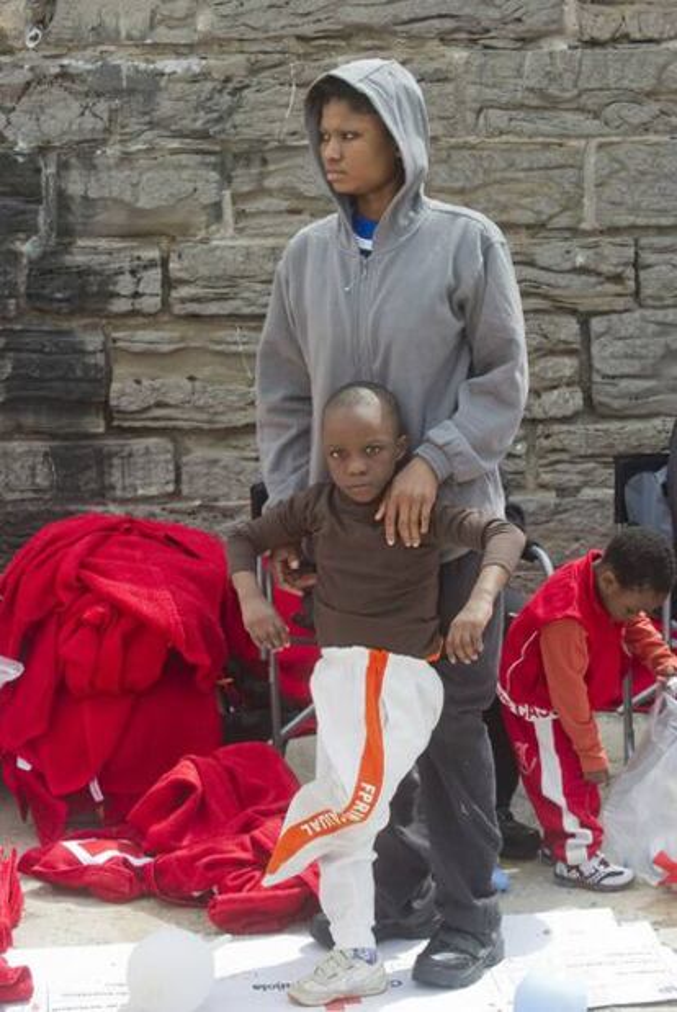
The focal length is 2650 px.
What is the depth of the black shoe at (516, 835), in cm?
612.5
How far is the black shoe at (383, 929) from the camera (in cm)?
535.5
